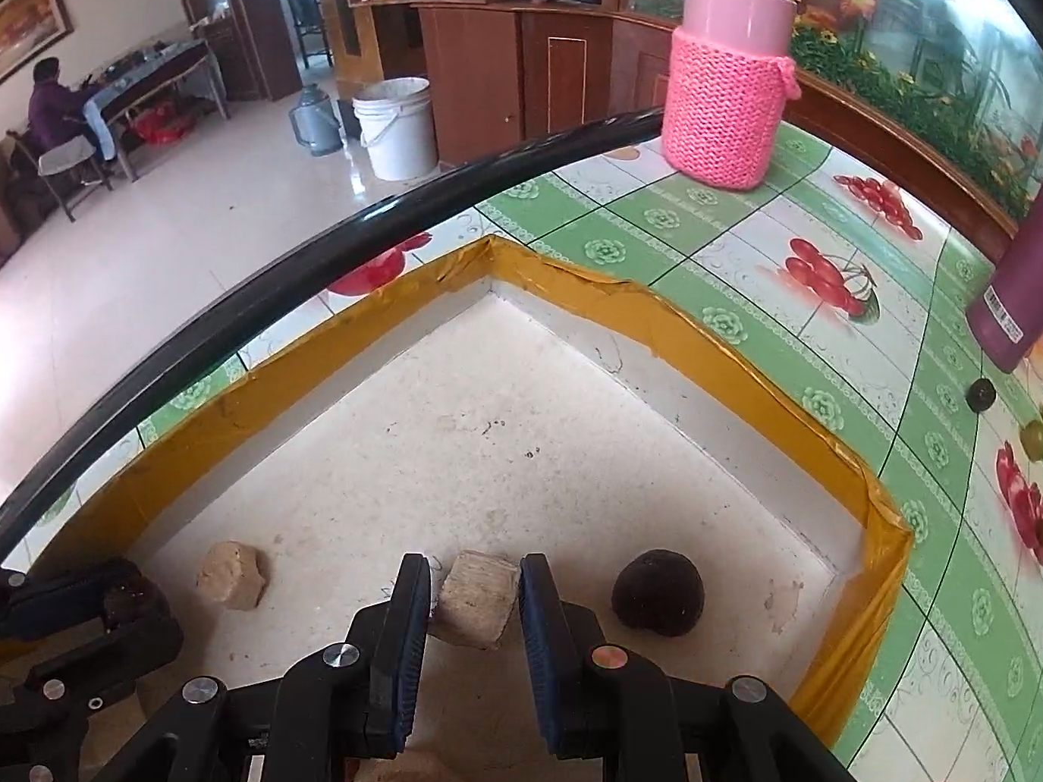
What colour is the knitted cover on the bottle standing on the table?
The knitted cover is pink.
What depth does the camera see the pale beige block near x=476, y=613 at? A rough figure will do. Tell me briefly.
Maybe 4 in.
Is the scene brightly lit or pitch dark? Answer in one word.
Bright
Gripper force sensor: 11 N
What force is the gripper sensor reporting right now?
The gripper force sensor is reporting 11 N.
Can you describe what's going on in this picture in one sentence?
A black two-fingered gripper is positioned around a small tan block inside a shallow white box on a patterned tablecloth, with a room and a seated person in the background.
